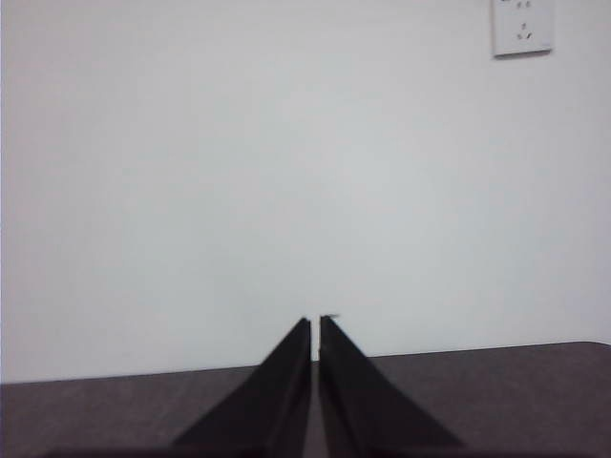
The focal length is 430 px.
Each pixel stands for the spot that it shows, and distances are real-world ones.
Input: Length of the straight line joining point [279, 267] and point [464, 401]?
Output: Looks like 0.350 metres.
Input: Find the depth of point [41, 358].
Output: About 0.772 metres from the camera.
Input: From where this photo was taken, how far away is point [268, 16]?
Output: I'd say 0.704 metres.
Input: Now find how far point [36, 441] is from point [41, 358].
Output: Estimated: 0.208 metres.
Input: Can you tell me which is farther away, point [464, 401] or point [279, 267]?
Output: Point [279, 267] is the more distant one.
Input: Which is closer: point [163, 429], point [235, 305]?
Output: point [163, 429]
